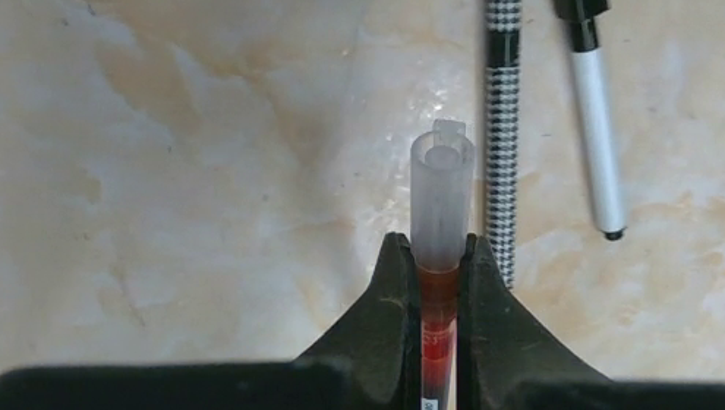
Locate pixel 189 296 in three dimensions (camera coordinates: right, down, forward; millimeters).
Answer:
(-48, 26, 188)

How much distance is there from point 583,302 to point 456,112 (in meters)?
0.095

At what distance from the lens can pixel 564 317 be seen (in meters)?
0.232

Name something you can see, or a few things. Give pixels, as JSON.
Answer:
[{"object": "red pen", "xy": [440, 331]}]

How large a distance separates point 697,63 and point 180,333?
0.190 metres

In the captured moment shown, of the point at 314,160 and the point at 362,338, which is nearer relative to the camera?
the point at 362,338

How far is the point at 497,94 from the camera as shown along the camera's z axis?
0.183 m

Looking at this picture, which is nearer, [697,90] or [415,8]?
[415,8]

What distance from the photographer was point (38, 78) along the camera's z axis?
157 millimetres

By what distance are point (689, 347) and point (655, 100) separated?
0.385ft

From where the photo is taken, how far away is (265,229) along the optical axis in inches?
7.35

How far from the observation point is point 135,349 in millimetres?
190

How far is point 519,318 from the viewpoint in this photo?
0.094m

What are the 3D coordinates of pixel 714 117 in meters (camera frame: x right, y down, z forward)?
(0.130, -0.032, 0.218)

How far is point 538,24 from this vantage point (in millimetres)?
186

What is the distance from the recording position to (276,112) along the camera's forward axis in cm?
17.5

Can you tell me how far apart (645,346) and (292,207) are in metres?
0.161
